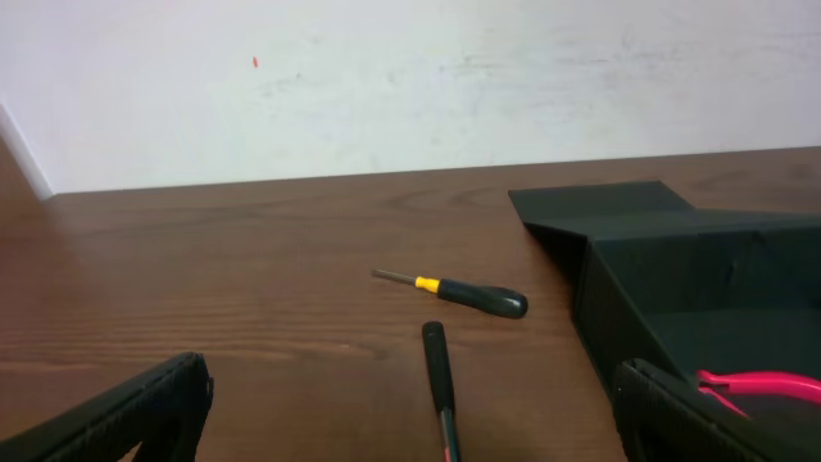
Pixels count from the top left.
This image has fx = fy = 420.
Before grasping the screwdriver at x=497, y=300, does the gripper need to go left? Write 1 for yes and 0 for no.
0

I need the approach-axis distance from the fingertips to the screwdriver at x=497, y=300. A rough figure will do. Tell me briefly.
About 21 centimetres, forward only.

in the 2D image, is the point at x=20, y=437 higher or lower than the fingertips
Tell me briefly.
In the 2D image, the point at x=20, y=437 appears lower than the fingertips.

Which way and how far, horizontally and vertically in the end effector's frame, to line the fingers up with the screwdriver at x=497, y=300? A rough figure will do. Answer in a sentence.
Move the gripper 7 centimetres to the right and 13 centimetres down.

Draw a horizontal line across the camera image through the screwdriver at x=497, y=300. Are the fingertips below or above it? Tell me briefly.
In the camera image, the fingertips are below the screwdriver at x=497, y=300.

